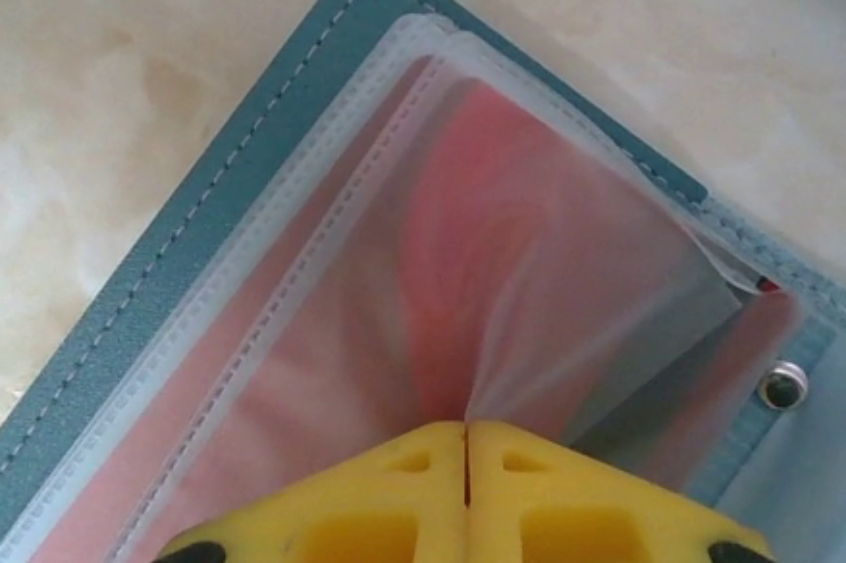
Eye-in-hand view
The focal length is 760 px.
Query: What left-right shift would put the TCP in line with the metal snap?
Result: Seen from the wrist camera, the metal snap is offset from the fingertips by 4.4 cm right.
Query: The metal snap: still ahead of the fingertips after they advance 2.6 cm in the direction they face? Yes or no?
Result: no
